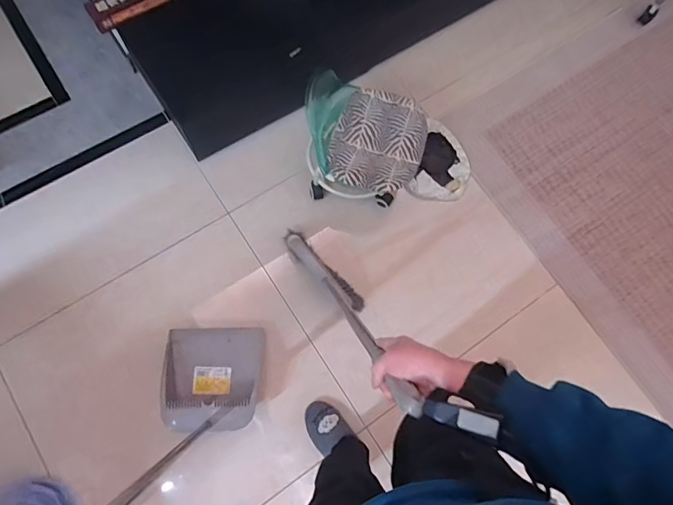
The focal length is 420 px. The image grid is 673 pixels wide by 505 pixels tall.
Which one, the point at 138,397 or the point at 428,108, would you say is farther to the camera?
the point at 428,108

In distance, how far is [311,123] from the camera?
122.2 cm

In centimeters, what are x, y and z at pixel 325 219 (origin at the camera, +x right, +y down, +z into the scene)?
(-4.0, -11.8, 148.8)

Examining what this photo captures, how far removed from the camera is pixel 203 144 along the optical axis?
150.7 cm

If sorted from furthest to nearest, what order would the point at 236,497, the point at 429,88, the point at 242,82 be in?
the point at 429,88 > the point at 242,82 > the point at 236,497

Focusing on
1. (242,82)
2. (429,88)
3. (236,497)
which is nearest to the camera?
(236,497)

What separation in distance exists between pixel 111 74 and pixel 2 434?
1314mm

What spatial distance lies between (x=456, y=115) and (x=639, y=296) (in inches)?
37.44

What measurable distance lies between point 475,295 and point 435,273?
6.19 inches

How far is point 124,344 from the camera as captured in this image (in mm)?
1471

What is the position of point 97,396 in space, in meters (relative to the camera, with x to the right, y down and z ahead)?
(-0.805, 0.487, 1.409)

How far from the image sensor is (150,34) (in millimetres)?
1362

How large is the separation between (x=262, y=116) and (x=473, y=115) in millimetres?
821

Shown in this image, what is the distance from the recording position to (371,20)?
5.252 ft

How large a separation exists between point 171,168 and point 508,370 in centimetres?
141.5

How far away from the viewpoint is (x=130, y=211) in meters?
1.535

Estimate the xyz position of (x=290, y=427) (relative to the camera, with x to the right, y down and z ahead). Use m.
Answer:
(-0.151, 0.575, 1.386)

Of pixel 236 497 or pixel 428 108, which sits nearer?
pixel 236 497

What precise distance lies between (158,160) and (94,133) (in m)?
0.285

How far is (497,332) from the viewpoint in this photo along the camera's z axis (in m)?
1.452

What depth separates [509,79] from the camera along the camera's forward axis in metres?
1.711

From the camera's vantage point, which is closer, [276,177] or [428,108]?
[276,177]

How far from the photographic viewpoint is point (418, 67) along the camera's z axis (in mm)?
1691
